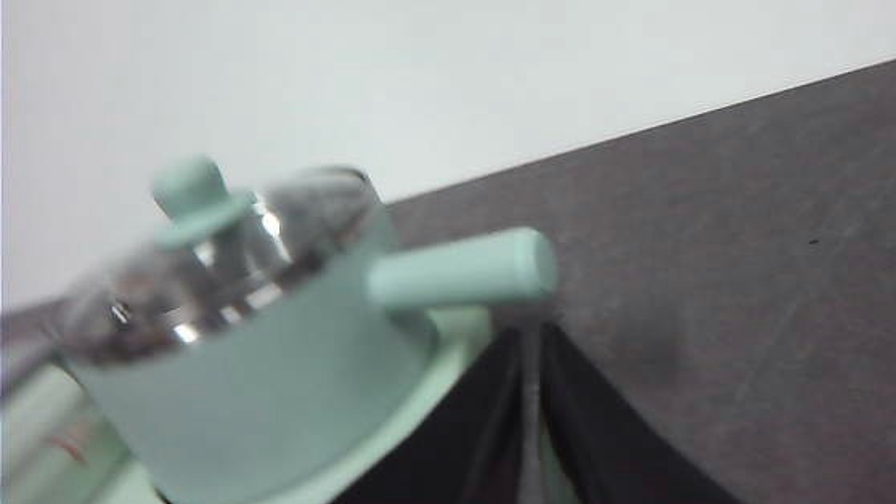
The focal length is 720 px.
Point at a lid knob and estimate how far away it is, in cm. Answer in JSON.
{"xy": [190, 193], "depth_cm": 33.6}
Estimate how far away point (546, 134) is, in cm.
76.4
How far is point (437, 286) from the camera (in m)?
0.320
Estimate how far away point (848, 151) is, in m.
0.551
